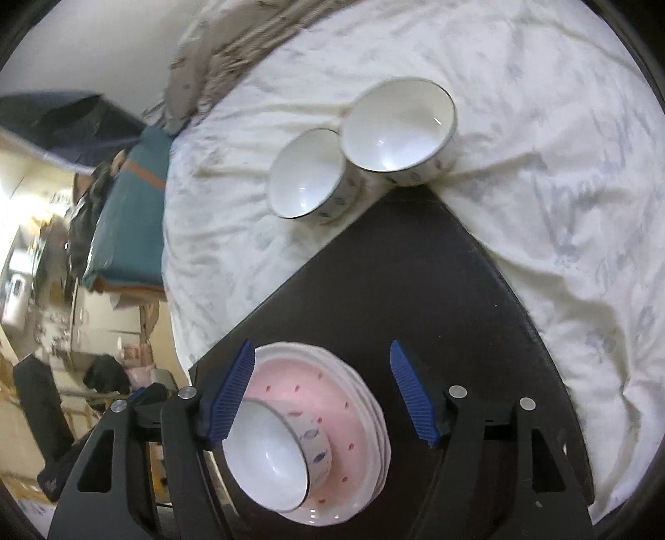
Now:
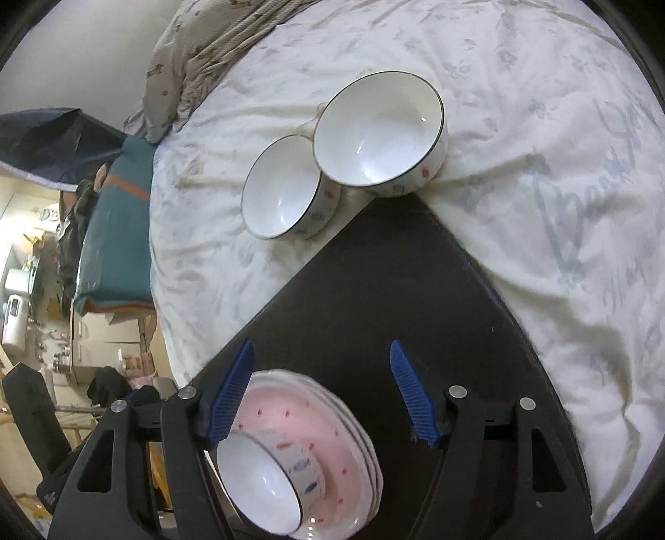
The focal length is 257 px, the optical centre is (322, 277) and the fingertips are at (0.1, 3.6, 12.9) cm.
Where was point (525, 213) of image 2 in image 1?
[524, 203]
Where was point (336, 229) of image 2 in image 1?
[354, 216]
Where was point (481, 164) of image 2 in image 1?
[487, 161]
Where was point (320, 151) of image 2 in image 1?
[347, 142]
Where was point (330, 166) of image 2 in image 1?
[355, 155]
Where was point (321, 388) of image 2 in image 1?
[335, 359]
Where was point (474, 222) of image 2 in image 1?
[479, 211]
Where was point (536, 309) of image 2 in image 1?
[536, 288]
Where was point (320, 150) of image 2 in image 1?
[347, 141]
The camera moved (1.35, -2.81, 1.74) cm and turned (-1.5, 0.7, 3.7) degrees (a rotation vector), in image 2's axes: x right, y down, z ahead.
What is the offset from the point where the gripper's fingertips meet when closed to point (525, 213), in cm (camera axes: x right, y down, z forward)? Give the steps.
Same point in image 1: (524, 203)
Lens distortion: too large to triangulate
Estimated depth ≈ 13.2 cm
Right of the camera ≈ 14.1 cm
Down from the camera ≈ -4.4 cm
From the fingertips = (right, down, depth) - fingertips = (14.1, -4.4, 13.2) - (0.1, 3.6, 12.9) = (14.0, -8.0, 0.3) cm
Between the fingers? no
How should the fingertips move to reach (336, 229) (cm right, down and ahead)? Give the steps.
Same point in image 1: (354, 216)
Lens distortion: too large to triangulate
Estimated depth ≈ 25.2 cm
Right of the camera = (x - centre x) * depth / focal length = (336 - 322) * 25.2 / 257 = 1.4 cm
Down from the camera = (y - centre y) * depth / focal length = (229 - 277) * 25.2 / 257 = -4.7 cm
From the fingertips = (right, down, depth) - fingertips = (1.4, -4.7, 25.2) - (0.1, 3.6, 12.9) = (1.3, -8.3, 12.3) cm
Between the fingers? no
